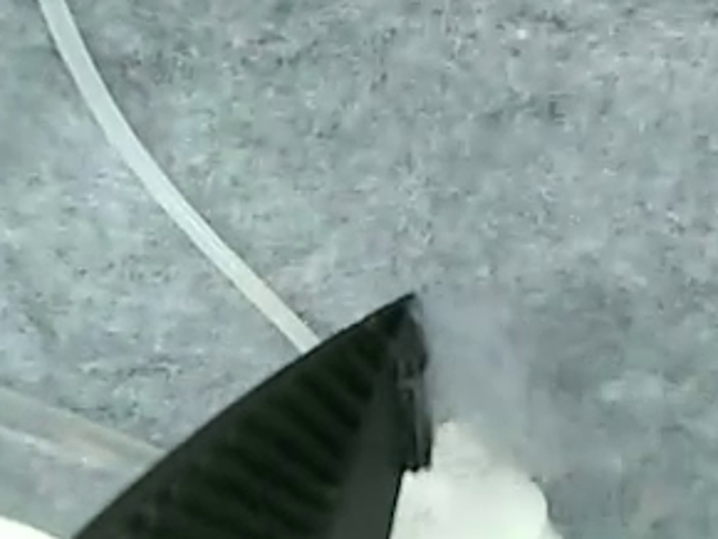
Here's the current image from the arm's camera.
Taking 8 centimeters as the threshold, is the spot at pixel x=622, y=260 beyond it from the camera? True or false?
true
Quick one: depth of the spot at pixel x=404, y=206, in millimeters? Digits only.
165
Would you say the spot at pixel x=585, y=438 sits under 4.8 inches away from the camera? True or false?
false
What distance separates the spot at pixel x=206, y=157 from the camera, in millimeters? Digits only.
165
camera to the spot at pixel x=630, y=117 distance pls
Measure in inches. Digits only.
6.0
